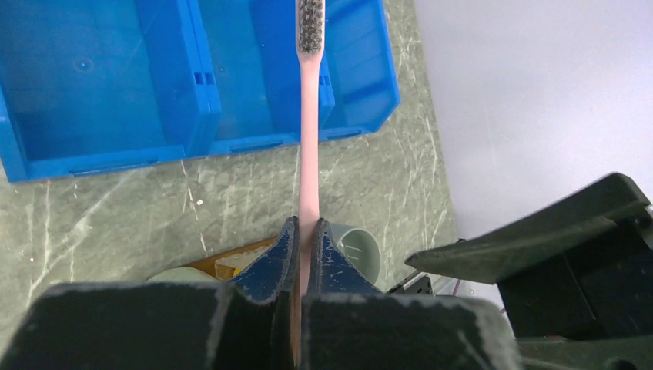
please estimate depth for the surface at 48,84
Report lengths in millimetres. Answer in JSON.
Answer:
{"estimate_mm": 319}
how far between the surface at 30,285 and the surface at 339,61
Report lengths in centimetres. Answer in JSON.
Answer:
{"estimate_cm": 50.5}
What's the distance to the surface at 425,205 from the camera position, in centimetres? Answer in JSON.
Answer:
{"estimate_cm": 73.5}
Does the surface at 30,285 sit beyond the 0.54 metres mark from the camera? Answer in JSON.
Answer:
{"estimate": false}
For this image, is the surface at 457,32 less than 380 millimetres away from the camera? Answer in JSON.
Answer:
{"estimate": false}
